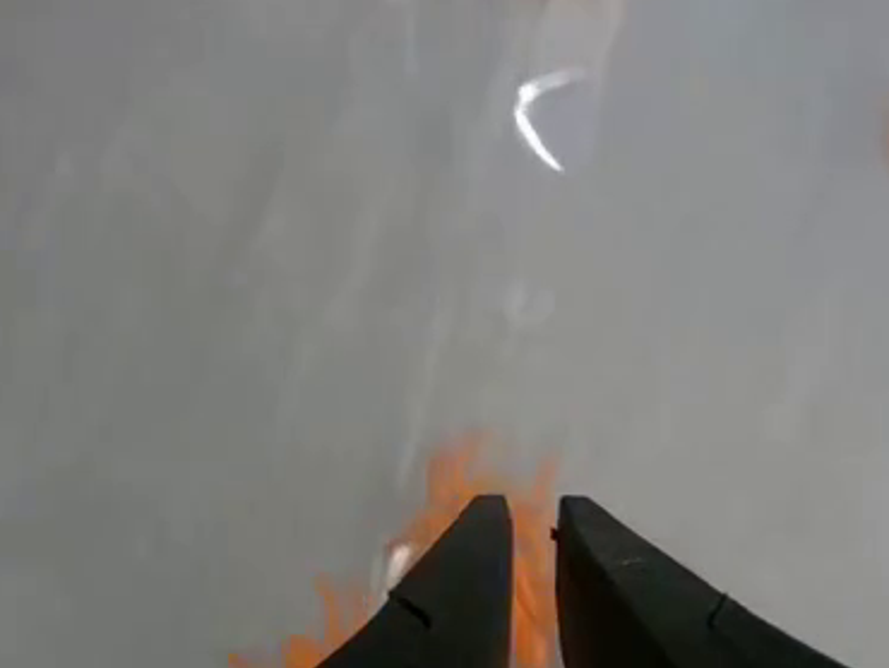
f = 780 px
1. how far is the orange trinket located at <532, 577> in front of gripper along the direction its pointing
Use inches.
0.8 in
